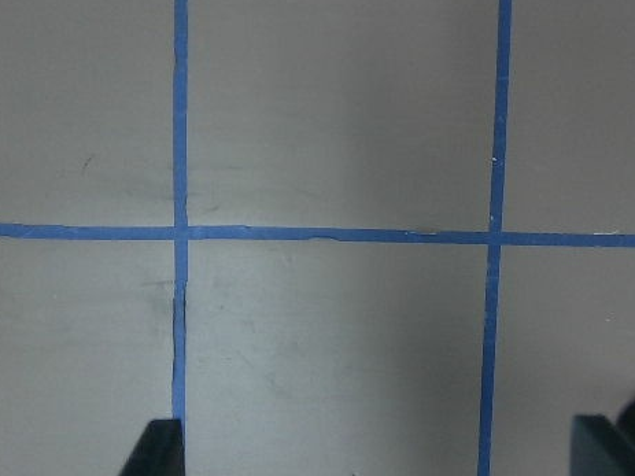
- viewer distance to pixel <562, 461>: 51.5 centimetres
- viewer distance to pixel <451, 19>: 46.4 centimetres
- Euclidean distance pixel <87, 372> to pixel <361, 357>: 21.2 centimetres
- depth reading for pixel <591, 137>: 47.8 centimetres
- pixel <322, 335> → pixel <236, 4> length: 25.8 centimetres
